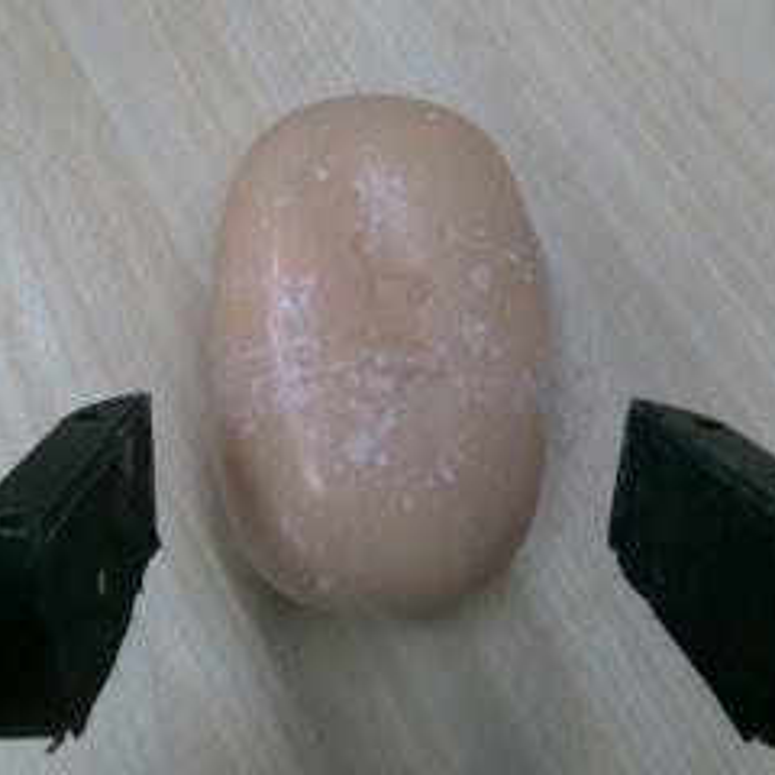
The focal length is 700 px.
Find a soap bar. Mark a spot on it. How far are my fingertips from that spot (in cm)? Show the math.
Where the fingertips would meet: pixel (370, 427), depth ≈ 11.2 cm
Soap bar: pixel (376, 337), depth ≈ 11.2 cm
Forward = object depth - fingertip depth = 11.2 - 11.2 = 0.0 cm
Right of the fingertips ≈ 0.1 cm
Down from the fingertips ≈ -1.4 cm
Straight-line distance = √(forward² + right² + down²) = √(0.0² + 0.1² + (-1.4)²) = 1.4 cm
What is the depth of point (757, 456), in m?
0.08
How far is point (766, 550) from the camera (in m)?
0.07
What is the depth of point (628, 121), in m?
0.15
